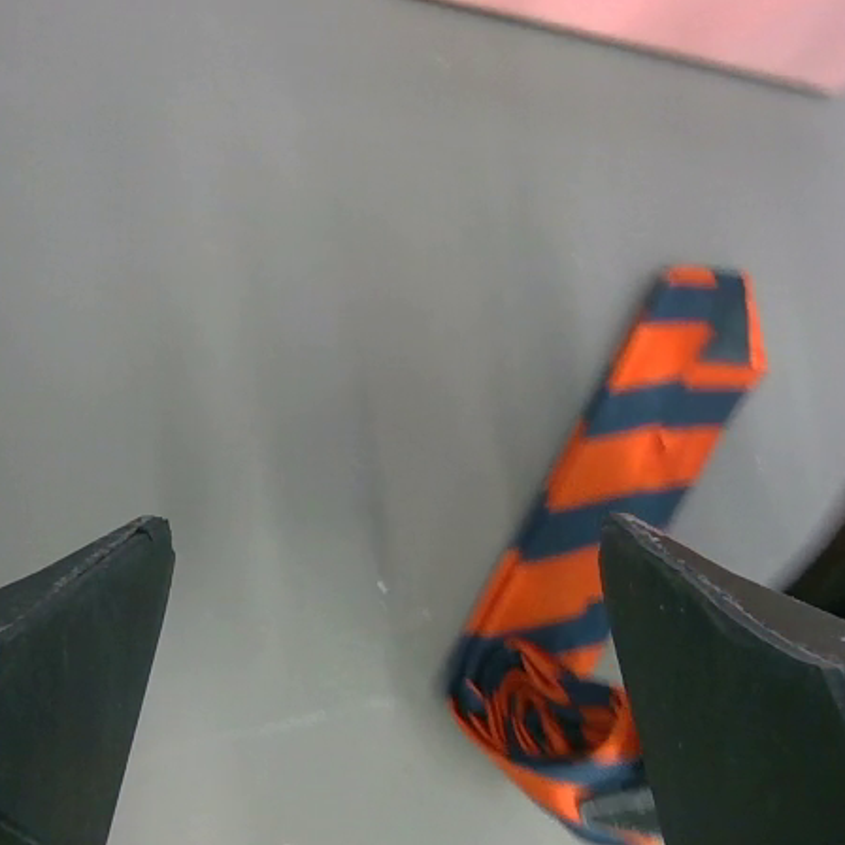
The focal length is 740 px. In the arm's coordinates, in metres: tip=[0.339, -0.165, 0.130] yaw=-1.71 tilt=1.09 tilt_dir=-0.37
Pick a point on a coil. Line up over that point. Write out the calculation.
Coil: at (538, 712)
Going straight down, the gripper lands at: (252, 546)
Error right in the image: about 0.094 m
Error up in the image: about -0.057 m
Image right, in the arm's axes = (cos(yaw), sin(yaw)) = (cos(-1.71), sin(-1.71)) = (-0.139, -0.990)
Image up, in the arm's axes = (-sin(yaw), cos(yaw)) = (0.990, -0.139)
Move = error right * image right + error up * image up = 0.094 * (-0.139, -0.990) + (-0.057) * (0.990, -0.139) = (-0.069, -0.085) m
Target = tip + move = (0.339, -0.165) + (-0.069, -0.085) = (0.270, -0.250) m
Length of the move = sqrt((-0.069)^2 + (-0.085)^2) = 0.109 m
Lined up before the move (within 0.02 m)? 0.109 >= 0.02, so no
